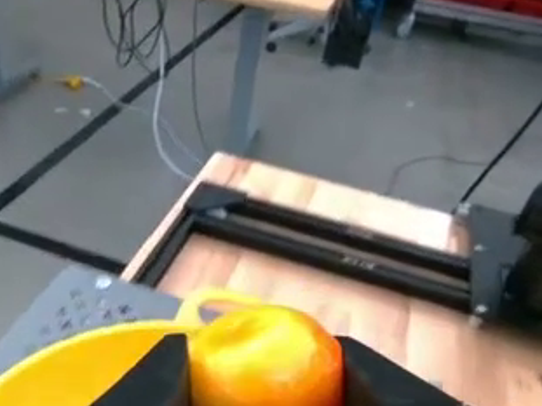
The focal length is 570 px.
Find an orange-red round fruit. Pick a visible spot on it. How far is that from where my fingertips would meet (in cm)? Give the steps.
Where the fingertips would meet: pixel (262, 366), depth: about 11.0 cm
Orange-red round fruit: pixel (265, 352), depth: about 8.6 cm
Ahead = object depth - fingertip depth = 8.6 - 11.0 = -2.4 cm
Right of the fingertips: about -0.2 cm
Down from the fingertips: about -0.6 cm
Distance = sqrt(ahead^2 + right^2 + down^2) = sqrt((-2.4)^2 + (-0.2)^2 + (-0.6)^2) = 2.5 cm
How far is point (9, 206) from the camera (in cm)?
203.0
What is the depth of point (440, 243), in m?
0.67
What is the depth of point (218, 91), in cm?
292.5
